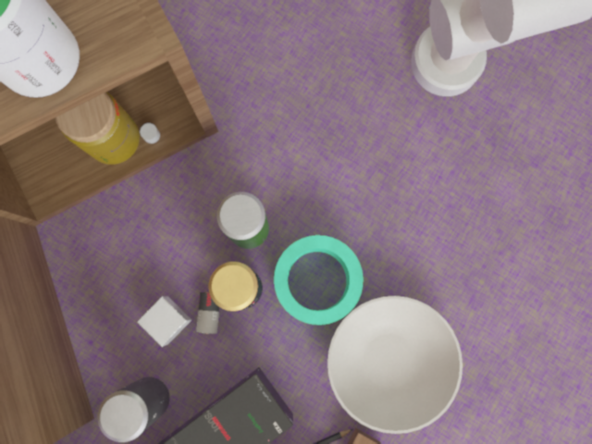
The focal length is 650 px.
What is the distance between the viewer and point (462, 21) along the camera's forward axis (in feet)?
2.273

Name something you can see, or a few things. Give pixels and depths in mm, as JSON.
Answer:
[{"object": "cap", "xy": [150, 133], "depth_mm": 818}, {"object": "bowl", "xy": [395, 364], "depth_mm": 816}]

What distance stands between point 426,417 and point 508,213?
283 mm

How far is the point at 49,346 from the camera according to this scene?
0.744m

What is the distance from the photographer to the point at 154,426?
80.9cm

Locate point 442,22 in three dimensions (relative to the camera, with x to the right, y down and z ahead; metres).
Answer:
(0.164, -0.223, 0.722)

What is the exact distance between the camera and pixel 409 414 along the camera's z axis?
2.588 ft

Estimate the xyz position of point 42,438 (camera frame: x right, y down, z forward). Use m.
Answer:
(-0.254, 0.217, 0.645)

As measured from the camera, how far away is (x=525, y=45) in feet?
2.863

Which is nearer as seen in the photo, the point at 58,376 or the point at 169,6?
the point at 58,376

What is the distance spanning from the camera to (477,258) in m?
0.837

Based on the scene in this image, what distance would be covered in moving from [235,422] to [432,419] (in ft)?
0.765

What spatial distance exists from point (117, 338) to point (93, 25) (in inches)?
16.21

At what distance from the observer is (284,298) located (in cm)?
78.2

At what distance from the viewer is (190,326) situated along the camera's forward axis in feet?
2.703

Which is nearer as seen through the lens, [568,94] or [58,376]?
[58,376]

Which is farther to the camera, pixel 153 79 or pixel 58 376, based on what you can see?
pixel 153 79
